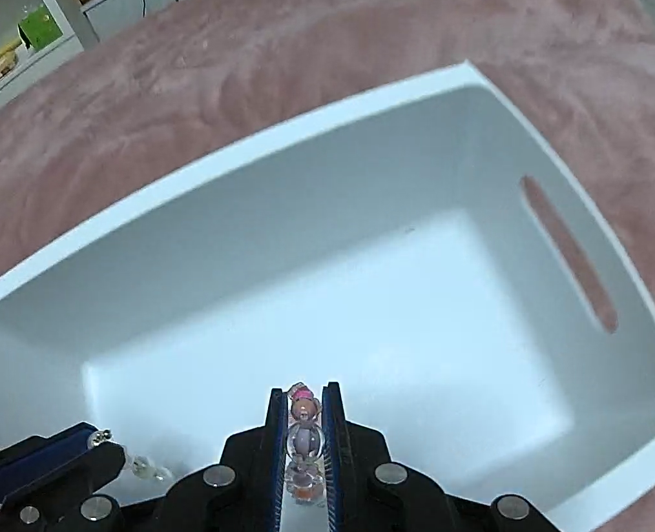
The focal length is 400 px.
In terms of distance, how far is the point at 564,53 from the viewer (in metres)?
0.321

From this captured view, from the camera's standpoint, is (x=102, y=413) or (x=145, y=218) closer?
(x=145, y=218)

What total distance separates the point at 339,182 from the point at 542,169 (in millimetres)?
92

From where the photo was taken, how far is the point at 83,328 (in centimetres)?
20.3

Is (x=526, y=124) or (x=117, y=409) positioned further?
(x=117, y=409)

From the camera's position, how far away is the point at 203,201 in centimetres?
16.2

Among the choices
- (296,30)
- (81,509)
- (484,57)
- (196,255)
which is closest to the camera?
(81,509)

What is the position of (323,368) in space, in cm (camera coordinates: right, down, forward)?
(-0.2, 5.6, 21.1)

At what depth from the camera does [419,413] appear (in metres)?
0.191

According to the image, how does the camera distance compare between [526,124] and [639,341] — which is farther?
[526,124]

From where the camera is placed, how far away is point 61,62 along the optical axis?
0.816 metres

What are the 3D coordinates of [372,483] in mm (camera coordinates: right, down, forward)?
(10, 46, 75)

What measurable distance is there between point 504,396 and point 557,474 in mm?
65

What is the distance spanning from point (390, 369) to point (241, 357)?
0.280 feet

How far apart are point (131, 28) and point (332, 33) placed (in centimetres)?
71.0

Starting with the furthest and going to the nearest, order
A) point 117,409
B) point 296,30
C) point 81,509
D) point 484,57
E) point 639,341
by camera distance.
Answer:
1. point 296,30
2. point 484,57
3. point 117,409
4. point 639,341
5. point 81,509

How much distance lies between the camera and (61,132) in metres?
0.498

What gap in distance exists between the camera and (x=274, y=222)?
193mm

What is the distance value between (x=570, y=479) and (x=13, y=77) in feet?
4.350

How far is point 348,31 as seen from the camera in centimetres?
33.3

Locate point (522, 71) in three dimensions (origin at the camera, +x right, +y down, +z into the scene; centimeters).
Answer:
(18.2, -18.3, 30.6)

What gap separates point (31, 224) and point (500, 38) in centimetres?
50.6

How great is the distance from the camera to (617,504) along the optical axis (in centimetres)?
7.9
